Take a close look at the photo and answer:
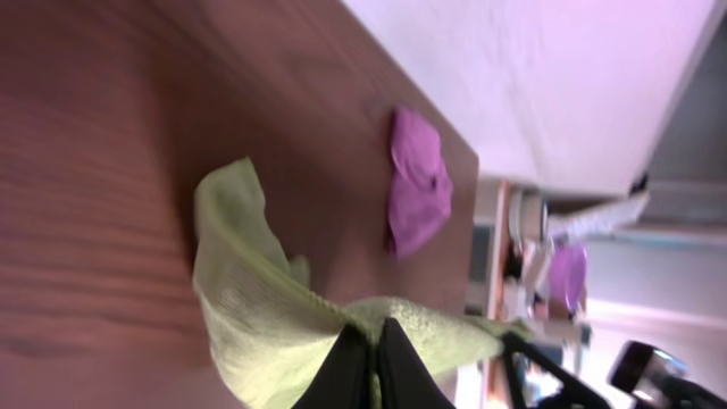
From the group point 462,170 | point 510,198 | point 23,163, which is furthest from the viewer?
point 510,198

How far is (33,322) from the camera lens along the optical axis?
0.633 feet

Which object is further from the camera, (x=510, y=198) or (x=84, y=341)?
(x=510, y=198)

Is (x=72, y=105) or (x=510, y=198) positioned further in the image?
(x=510, y=198)

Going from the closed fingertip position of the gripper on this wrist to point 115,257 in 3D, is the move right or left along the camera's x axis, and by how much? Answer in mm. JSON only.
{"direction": "left", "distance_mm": 153}

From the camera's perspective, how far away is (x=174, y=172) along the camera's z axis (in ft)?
0.836

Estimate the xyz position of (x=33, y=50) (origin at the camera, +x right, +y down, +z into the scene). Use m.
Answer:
(-0.170, -0.079, 0.187)

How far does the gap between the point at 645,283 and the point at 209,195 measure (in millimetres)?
3003

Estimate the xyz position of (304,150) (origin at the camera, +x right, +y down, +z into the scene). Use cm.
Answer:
(-6.1, -5.5, 37.1)

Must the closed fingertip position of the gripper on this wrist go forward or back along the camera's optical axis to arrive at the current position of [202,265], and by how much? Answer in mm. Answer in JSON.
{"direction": "forward", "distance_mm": 159}

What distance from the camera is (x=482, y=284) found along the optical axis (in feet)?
3.856

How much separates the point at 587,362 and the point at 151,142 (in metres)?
3.263

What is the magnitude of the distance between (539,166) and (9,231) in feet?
3.474

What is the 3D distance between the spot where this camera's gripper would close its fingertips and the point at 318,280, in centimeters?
31.7

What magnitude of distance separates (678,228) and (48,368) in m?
2.140

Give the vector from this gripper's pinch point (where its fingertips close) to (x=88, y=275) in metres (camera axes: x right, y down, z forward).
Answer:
(-0.161, 0.007, 0.118)

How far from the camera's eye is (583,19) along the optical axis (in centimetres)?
44.4

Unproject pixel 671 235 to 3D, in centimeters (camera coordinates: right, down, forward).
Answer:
(142.9, 14.2, 170.3)

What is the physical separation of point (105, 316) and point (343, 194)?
0.866ft

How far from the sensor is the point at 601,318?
2627mm

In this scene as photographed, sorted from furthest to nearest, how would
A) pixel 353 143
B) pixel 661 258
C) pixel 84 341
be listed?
1. pixel 661 258
2. pixel 353 143
3. pixel 84 341

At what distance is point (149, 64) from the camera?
0.236 m

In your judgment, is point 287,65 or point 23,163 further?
point 287,65

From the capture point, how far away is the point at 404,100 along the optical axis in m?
0.560

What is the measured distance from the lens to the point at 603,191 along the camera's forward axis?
1.163 meters

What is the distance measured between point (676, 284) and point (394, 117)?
2784 millimetres

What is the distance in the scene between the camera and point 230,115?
0.958ft
